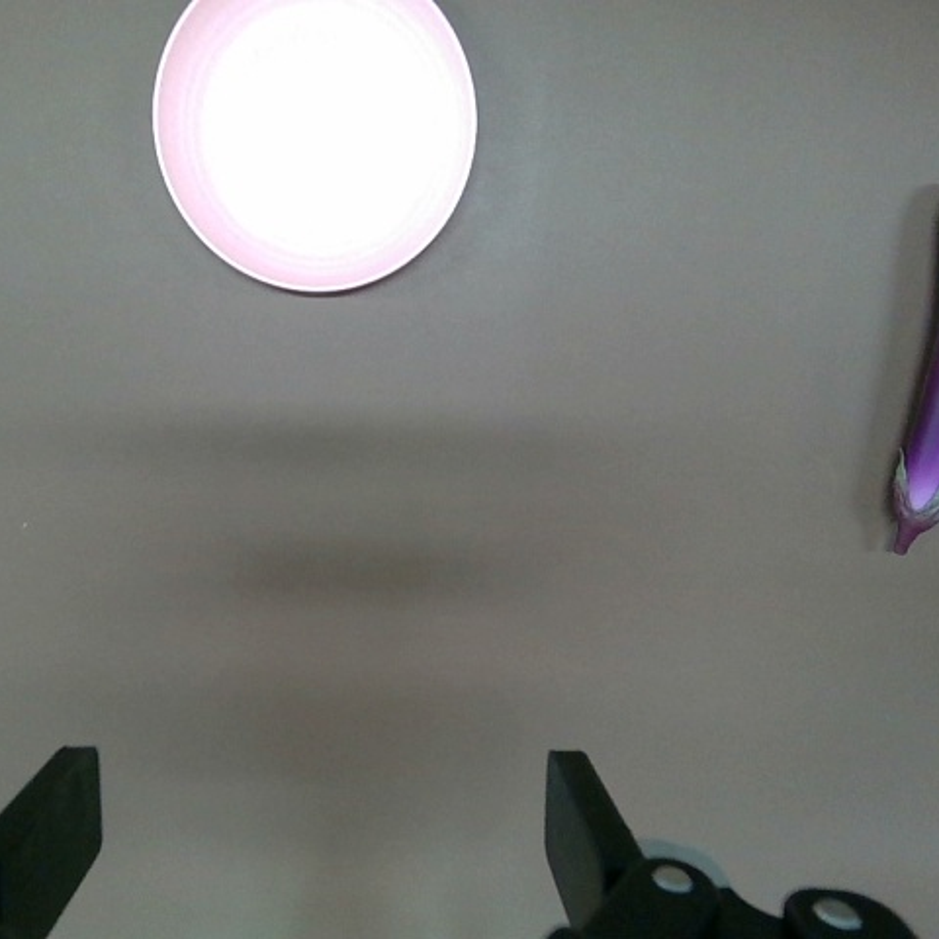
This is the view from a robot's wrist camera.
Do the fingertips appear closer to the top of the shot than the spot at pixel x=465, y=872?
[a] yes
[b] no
[a] yes

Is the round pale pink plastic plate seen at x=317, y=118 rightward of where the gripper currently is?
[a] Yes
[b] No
[b] No

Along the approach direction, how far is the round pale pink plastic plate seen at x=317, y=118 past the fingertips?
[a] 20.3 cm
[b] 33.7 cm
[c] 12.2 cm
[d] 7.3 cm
[b] 33.7 cm

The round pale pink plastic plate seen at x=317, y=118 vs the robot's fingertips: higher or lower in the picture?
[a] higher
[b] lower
[a] higher

